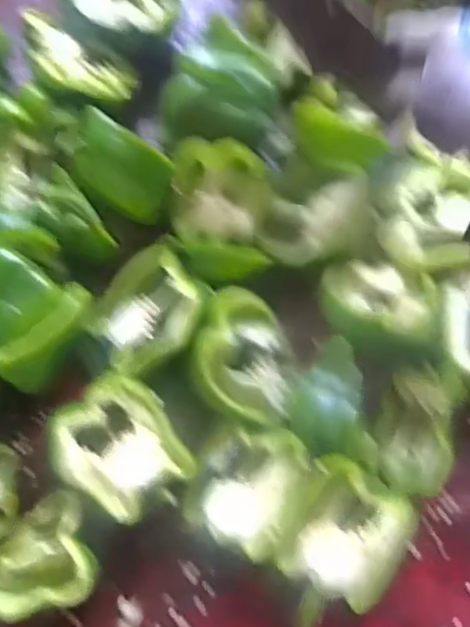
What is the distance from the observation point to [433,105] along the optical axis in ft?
1.368

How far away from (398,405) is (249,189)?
0.662 feet

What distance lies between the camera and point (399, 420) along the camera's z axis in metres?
0.514

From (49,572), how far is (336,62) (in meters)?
0.535

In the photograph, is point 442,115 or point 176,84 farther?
point 176,84

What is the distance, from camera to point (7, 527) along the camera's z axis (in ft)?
1.592

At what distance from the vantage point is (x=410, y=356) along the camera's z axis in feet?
1.675

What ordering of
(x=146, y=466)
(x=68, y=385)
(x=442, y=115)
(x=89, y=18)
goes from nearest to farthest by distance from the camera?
(x=442, y=115) < (x=146, y=466) < (x=68, y=385) < (x=89, y=18)

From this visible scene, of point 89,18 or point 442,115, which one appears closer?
point 442,115

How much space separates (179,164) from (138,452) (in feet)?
0.706

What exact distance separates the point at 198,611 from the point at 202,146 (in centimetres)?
33.6

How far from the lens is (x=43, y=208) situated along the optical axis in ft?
1.722

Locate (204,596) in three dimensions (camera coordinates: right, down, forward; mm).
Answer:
(-21, 198, 480)

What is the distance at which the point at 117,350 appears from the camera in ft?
1.671

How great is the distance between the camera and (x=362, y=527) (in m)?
0.461

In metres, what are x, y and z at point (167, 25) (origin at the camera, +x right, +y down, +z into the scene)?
(-0.058, -0.246, 0.618)

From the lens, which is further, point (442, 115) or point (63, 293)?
point (63, 293)

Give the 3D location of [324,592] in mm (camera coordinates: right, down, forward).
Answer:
(59, 183, 450)

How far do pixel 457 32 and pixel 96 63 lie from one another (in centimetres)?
31.3

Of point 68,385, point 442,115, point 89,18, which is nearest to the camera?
point 442,115

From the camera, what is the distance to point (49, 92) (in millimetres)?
573

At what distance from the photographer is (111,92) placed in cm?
58.3

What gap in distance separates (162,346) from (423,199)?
9.46 inches
